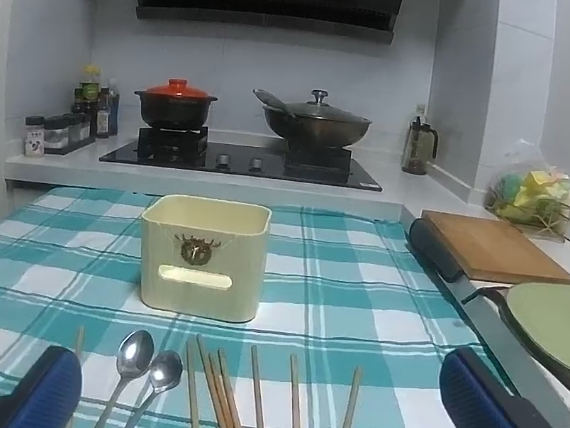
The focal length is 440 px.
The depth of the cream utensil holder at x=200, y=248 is 53 centimeters.
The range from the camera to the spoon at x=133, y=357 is 44 centimeters.
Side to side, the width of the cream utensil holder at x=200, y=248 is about 16 centimeters.
